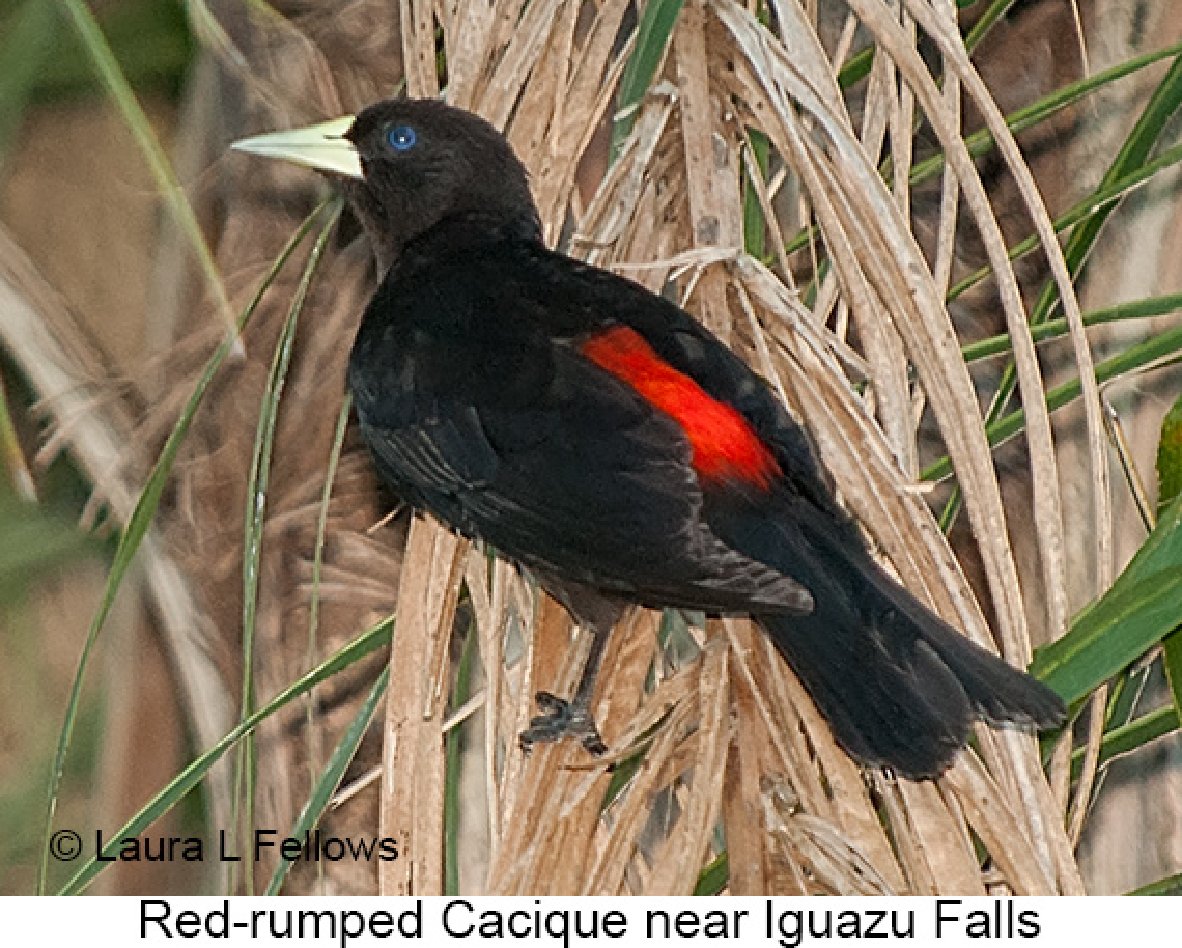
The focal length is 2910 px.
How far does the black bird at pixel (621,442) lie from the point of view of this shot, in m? About 0.745 meters.
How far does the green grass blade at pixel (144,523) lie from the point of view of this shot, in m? About 0.759 meters.
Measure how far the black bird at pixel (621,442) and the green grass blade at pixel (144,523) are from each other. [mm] About 127 millimeters.
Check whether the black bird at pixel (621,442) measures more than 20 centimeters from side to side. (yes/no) No.
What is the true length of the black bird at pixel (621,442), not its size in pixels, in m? About 0.242 meters.
